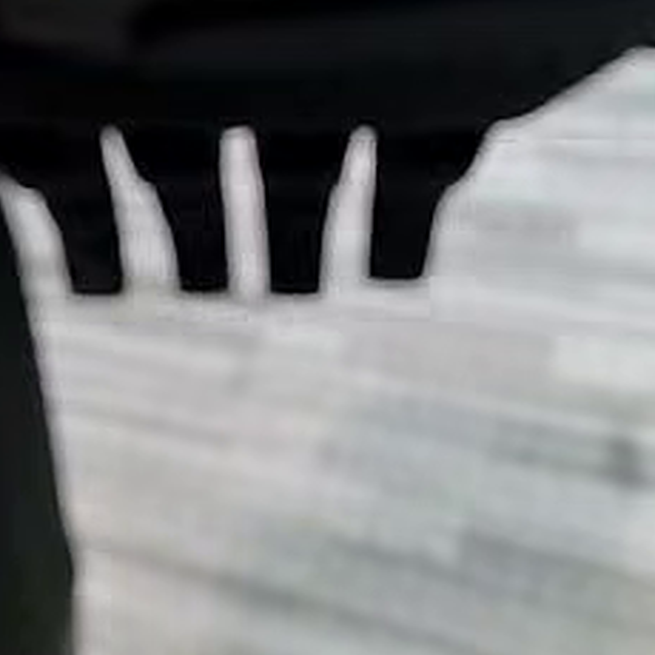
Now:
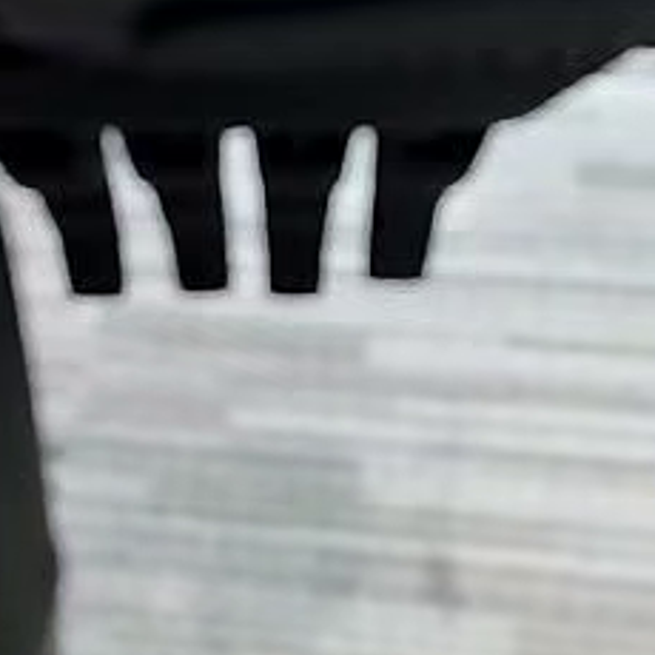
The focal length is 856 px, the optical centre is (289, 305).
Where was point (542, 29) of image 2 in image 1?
on the gripper
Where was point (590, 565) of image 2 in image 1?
out of view
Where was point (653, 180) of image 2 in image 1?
out of view
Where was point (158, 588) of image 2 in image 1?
[344, 431]
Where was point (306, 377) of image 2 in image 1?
[504, 252]
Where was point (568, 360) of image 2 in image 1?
out of view
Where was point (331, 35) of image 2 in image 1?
on the gripper
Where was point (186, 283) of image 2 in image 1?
on the gripper
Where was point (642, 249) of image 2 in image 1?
out of view
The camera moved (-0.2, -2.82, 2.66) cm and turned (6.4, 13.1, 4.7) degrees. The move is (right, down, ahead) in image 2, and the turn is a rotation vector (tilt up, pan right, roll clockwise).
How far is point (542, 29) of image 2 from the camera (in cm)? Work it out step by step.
Match in image 1: it moves with the camera, so can't triangulate
Depth by eye ≈ 6.2 cm
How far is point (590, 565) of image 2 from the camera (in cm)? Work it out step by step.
Match in image 1: out of view, so can't triangulate
Depth by eye ≈ 58.5 cm
